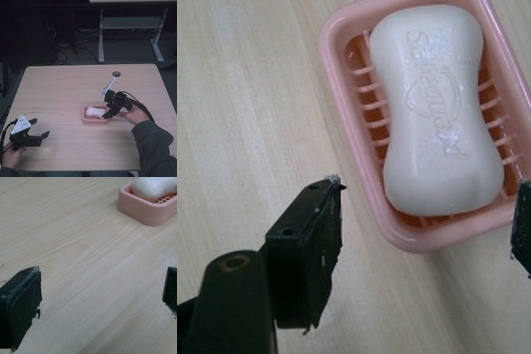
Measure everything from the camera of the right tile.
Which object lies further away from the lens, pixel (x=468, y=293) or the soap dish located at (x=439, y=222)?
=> pixel (x=468, y=293)
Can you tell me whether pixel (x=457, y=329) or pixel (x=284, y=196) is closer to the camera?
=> pixel (x=457, y=329)
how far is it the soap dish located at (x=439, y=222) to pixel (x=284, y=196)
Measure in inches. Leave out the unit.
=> 3.5
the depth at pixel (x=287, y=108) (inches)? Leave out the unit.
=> 7.4
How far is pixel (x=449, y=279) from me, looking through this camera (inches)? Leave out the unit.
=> 6.4
